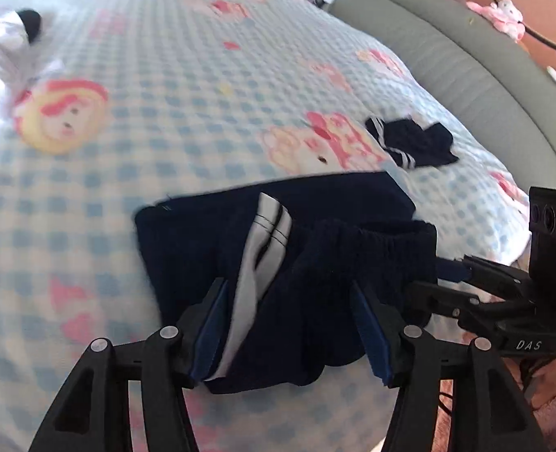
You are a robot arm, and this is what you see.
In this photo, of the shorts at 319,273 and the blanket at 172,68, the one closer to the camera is the shorts.
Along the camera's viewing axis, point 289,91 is 0.35 m out.
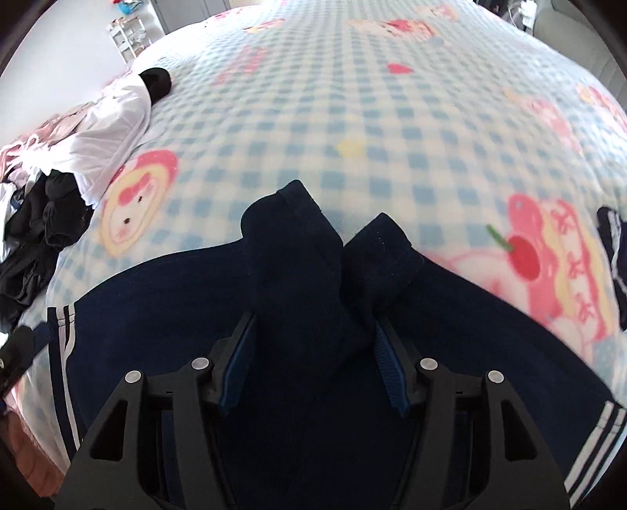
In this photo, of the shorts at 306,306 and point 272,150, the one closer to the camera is the shorts at 306,306.
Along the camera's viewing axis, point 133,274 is 0.13 m out.
